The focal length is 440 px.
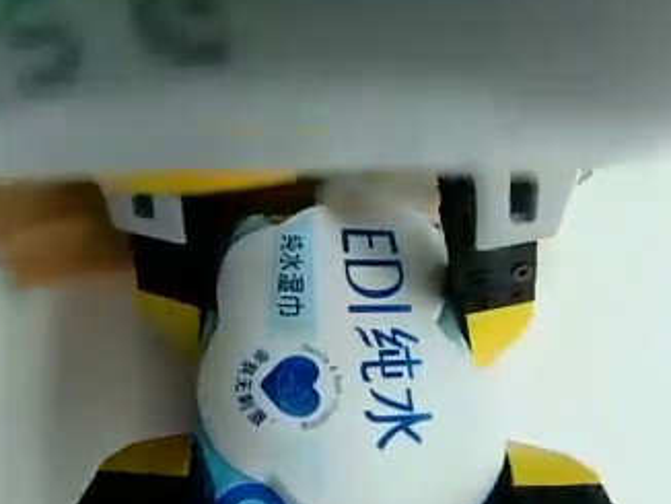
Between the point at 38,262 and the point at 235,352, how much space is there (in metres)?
0.136

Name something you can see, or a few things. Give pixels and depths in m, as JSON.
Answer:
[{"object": "pack", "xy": [350, 387], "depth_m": 0.094}, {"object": "brown shoe box", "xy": [42, 233], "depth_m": 0.155}, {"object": "round white table", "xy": [639, 387], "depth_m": 0.196}]

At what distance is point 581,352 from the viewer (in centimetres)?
20.3

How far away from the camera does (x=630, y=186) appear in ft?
0.931

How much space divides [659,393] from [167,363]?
266 millimetres

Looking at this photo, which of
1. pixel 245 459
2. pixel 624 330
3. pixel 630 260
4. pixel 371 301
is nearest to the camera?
pixel 245 459

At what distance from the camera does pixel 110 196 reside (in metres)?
0.100

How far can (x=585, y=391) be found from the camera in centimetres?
19.2

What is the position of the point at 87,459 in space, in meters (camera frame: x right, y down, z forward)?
(-0.103, 0.087, 0.144)

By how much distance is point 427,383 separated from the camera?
9.6 centimetres

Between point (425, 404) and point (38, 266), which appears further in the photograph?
point (38, 266)

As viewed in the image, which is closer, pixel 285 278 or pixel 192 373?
pixel 285 278

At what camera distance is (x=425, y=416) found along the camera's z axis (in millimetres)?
90

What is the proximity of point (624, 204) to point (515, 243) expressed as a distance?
0.249 meters

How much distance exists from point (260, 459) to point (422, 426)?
1.40 inches

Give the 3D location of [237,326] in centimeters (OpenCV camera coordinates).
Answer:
(-2.4, 1.8, 10.5)

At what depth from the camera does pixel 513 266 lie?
10.1cm

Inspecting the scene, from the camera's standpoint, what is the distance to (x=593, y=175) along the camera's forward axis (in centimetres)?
28.0
